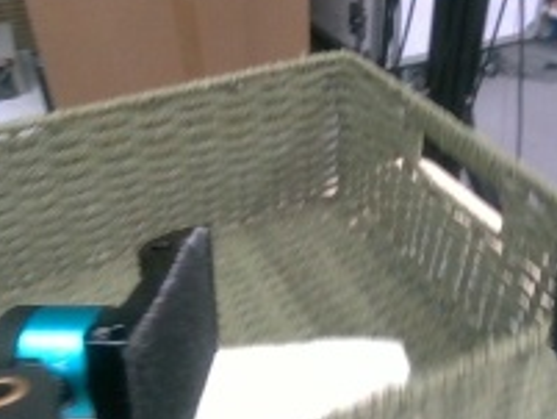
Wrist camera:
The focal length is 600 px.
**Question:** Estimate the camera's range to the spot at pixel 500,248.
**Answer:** It's 0.309 m away.

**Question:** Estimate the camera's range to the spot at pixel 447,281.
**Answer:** It's 0.362 m away.

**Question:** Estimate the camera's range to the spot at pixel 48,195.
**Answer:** It's 0.372 m away.

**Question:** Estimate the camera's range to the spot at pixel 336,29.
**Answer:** It's 2.335 m away.

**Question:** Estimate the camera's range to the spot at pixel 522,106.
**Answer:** It's 2.054 m away.

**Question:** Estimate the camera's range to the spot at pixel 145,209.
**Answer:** It's 0.404 m away.

